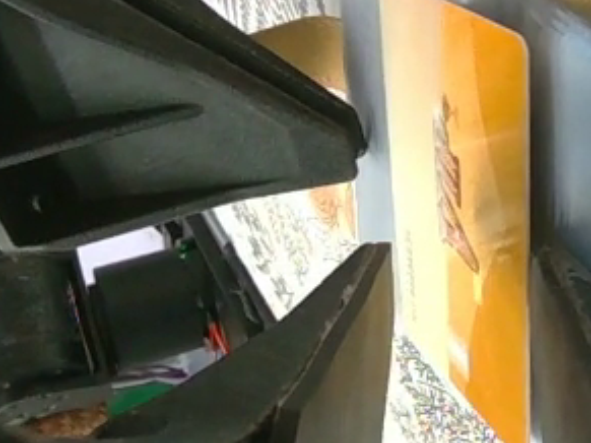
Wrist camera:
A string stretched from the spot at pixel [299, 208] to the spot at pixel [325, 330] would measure 229 mm.
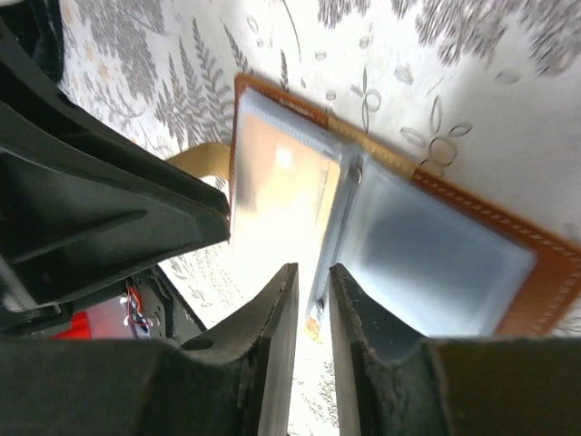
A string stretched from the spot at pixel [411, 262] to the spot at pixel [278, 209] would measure 68 mm.
